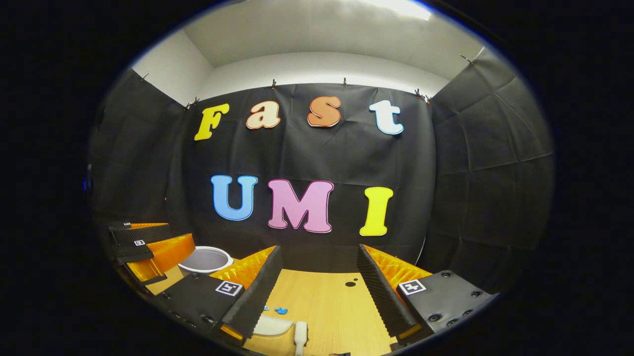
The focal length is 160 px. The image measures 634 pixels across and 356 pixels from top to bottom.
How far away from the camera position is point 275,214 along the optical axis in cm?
79.9

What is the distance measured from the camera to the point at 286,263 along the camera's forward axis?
0.792m

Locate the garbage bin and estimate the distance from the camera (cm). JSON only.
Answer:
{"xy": [205, 260], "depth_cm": 39.8}

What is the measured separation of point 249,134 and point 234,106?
328mm

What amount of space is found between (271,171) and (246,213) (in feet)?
0.988

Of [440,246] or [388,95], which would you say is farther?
[388,95]

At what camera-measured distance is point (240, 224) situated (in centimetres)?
80.4

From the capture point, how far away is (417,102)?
86.4 cm

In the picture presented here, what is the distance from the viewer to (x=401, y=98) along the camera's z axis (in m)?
0.868

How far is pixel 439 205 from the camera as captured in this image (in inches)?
28.80

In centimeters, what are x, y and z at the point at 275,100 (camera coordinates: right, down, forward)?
(-27.3, -58.8, 85.8)

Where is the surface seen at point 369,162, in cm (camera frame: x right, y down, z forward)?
(27.7, -11.9, 81.0)

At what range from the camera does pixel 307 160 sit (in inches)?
31.79

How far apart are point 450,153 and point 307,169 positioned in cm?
85.3

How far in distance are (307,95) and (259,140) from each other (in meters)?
0.445

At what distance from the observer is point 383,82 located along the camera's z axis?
940 millimetres
